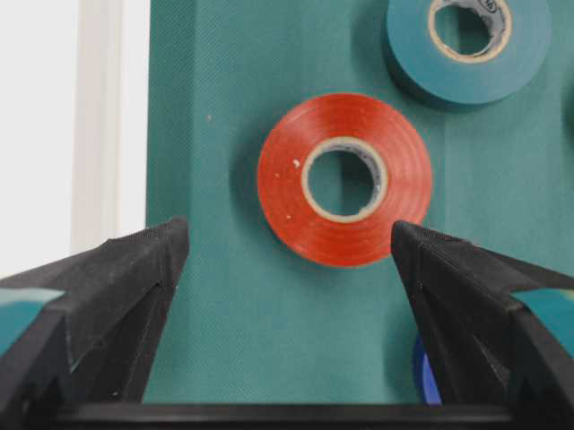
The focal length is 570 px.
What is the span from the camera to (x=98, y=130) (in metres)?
0.255

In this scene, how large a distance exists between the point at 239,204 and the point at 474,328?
6.33 inches

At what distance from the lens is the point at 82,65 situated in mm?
256

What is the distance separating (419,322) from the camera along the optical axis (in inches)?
5.67

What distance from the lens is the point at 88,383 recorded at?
123 millimetres

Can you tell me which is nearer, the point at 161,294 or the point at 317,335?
the point at 161,294

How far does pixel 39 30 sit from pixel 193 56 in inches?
2.74

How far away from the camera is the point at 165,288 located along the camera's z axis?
144 millimetres

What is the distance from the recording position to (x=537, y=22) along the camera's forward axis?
0.826 feet

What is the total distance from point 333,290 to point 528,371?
169mm

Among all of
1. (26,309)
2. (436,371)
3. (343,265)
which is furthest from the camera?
(343,265)

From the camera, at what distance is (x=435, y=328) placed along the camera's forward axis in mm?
135

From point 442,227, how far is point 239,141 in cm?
10.0

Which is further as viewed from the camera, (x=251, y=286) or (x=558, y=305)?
(x=251, y=286)

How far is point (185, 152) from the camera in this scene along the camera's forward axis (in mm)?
258

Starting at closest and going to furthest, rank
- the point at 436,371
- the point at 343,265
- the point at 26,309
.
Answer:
the point at 26,309 → the point at 436,371 → the point at 343,265

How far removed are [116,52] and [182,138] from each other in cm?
4.8

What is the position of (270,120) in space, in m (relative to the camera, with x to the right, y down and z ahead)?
(-0.003, -0.041, 0.261)

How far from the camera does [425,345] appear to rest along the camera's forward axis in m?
0.140

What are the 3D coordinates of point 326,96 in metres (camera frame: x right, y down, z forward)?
(0.020, -0.049, 0.244)

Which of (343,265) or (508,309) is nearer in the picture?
(508,309)

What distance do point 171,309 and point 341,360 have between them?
7.8 centimetres

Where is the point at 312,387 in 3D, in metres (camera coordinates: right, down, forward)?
(0.015, 0.078, 0.252)
